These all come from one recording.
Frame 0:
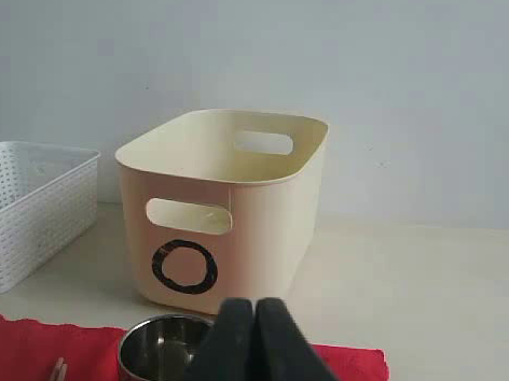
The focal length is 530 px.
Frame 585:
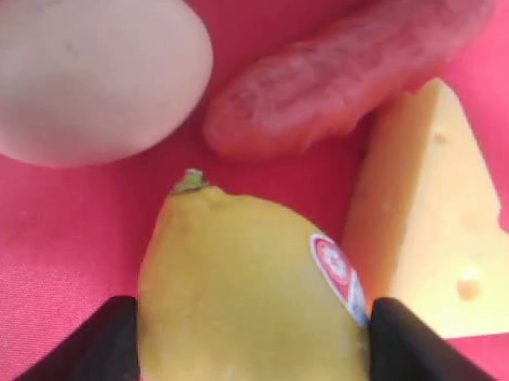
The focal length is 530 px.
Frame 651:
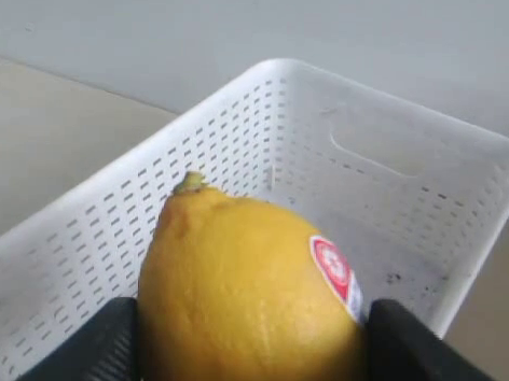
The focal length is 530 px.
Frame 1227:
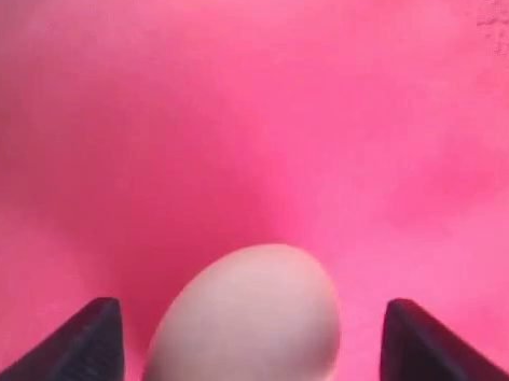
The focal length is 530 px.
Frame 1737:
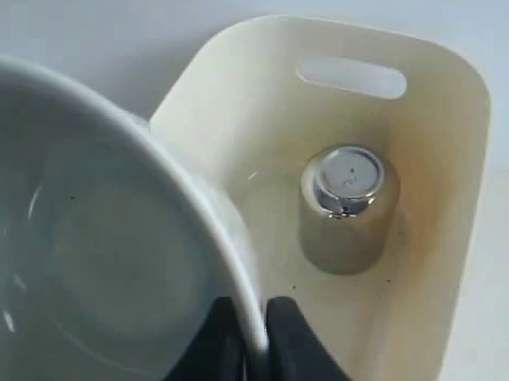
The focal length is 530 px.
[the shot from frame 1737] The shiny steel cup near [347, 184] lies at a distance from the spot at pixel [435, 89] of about 8.0 centimeters.
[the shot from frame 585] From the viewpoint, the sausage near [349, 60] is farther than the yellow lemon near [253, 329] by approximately 3.6 centimeters.
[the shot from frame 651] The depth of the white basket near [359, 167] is 29.9 centimeters.
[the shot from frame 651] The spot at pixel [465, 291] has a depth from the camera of 18.5 centimeters.
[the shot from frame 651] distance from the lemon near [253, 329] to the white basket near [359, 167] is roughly 21.8 centimeters
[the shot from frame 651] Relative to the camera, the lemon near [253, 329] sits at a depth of 9.3 centimeters.
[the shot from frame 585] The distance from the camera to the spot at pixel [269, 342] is 10.0 centimeters.
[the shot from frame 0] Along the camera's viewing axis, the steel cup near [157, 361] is 36.2 centimeters out.
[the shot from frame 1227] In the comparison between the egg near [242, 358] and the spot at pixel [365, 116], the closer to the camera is the egg near [242, 358].
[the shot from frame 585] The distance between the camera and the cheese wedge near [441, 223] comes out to 13.7 centimeters.
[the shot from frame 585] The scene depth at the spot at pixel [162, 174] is 14.5 centimeters.
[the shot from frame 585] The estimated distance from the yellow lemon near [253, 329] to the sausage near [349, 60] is 7.4 centimeters.
